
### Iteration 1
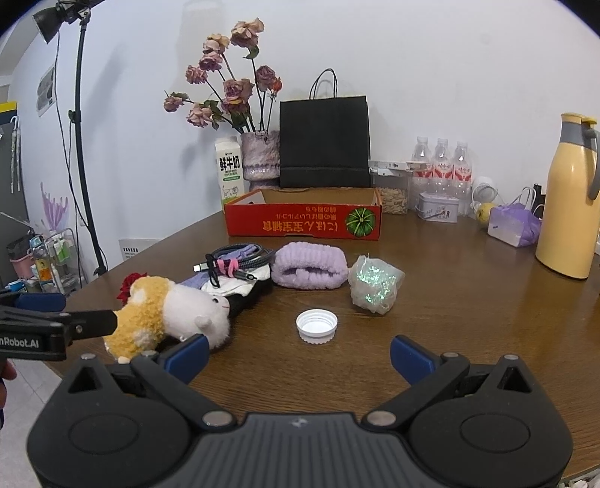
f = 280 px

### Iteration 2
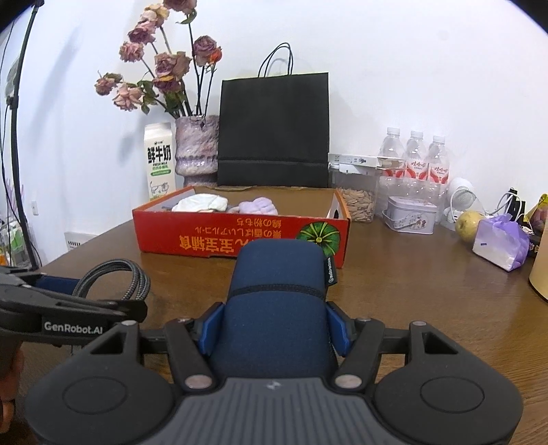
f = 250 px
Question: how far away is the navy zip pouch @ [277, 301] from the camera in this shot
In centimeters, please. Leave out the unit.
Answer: 12.1

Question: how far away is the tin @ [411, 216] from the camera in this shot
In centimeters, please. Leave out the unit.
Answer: 47.4

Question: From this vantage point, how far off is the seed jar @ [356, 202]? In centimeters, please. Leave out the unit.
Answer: 53.1

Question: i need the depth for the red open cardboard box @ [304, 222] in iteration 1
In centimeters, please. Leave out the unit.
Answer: 55.0

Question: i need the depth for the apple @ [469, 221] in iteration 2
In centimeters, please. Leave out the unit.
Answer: 41.2

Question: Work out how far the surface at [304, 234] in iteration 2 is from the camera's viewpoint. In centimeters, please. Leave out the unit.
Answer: 32.7

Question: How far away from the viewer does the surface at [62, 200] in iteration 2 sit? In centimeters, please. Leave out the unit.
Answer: 89.8

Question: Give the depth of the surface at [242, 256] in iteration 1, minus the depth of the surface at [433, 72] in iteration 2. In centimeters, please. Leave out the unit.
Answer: -8.5

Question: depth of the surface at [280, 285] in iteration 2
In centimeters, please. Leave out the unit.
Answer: 13.0

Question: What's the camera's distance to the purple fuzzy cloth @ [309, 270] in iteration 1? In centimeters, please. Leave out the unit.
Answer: 36.7

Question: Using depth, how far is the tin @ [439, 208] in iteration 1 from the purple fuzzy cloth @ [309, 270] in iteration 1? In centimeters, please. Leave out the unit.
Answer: 47.9

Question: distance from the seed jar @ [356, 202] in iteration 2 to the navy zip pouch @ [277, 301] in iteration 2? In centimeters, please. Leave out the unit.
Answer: 46.2

